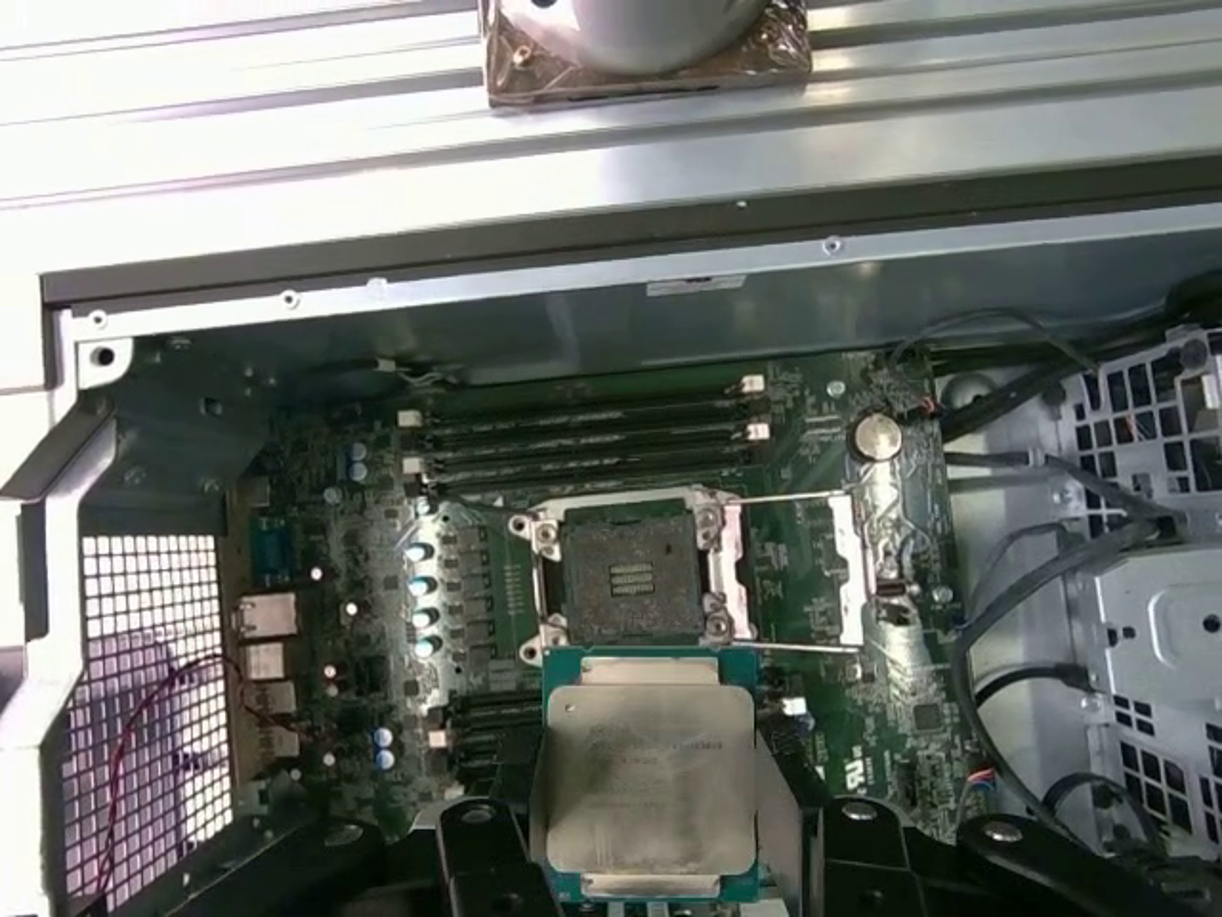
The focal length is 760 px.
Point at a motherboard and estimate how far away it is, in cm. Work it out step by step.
Pixel: (455, 533)
Endpoints: (254, 595), (957, 595)
Size in the image = 957 - 254 = 703 px
Real size ≈ 29.7 cm
Depth = focal length × real size / size in the image = 760 × 29.7 / 703 = 32.1 cm
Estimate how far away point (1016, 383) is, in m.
0.34
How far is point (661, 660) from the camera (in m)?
0.16
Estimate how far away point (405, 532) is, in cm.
33.5
